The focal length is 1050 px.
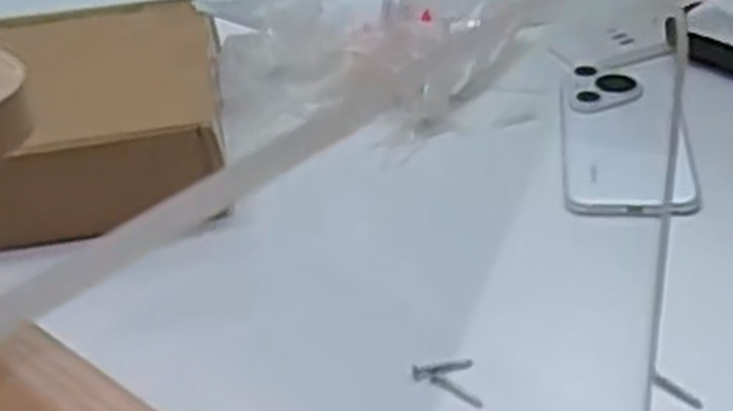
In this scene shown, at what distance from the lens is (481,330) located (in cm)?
49.5

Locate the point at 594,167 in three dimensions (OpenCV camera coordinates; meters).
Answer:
(0.130, -0.022, 0.600)

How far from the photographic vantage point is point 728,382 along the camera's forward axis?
463 millimetres

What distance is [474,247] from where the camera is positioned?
549 mm

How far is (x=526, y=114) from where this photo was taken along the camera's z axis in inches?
25.91

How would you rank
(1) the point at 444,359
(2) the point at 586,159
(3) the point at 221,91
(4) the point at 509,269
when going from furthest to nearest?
(3) the point at 221,91
(2) the point at 586,159
(4) the point at 509,269
(1) the point at 444,359

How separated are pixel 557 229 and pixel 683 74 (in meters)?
0.191

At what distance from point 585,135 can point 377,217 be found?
145mm

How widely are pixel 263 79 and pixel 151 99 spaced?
0.100 metres

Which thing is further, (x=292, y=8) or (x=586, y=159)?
(x=292, y=8)

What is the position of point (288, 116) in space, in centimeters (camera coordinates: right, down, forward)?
(-5.1, -5.8, 67.9)

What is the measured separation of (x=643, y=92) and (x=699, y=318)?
204mm

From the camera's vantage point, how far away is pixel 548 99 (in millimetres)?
666

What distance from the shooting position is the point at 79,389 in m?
0.254

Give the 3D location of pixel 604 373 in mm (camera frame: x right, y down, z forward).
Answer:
(105, 74, 468)

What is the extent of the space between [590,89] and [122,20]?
310 mm

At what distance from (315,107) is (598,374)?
29.2cm

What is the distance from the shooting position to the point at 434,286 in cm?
52.3

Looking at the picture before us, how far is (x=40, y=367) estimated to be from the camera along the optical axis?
25.9cm

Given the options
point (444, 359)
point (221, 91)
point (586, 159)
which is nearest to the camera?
point (444, 359)

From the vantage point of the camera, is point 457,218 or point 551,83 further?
point 551,83

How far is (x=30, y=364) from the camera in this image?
0.850ft

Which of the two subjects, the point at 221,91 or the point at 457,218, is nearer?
the point at 457,218
